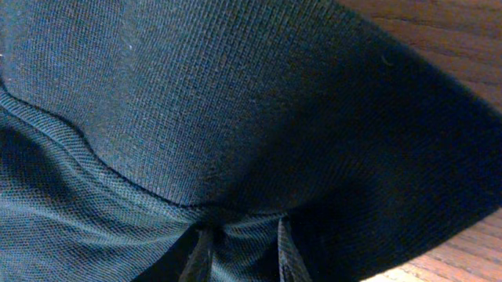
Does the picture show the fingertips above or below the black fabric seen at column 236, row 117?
below

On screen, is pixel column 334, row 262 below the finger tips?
yes

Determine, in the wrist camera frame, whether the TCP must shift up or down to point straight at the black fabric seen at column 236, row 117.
up

